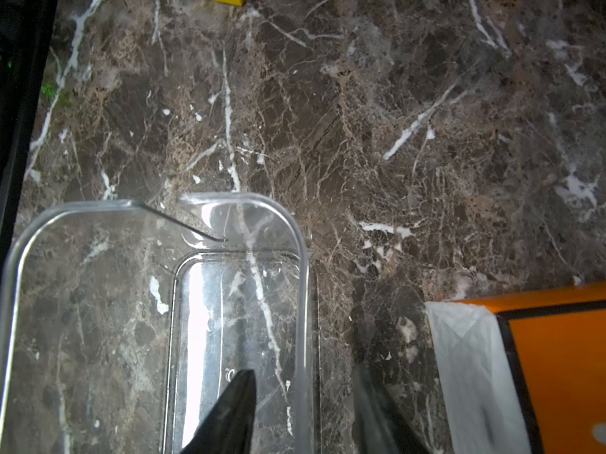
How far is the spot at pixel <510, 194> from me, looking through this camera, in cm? 19 cm.
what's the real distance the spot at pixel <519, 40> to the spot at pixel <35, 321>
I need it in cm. 45 cm.
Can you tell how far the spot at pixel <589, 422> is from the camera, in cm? 10 cm.
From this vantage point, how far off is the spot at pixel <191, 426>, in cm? 18 cm.
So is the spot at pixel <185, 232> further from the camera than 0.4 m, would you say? No.
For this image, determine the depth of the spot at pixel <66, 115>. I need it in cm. 24 cm.
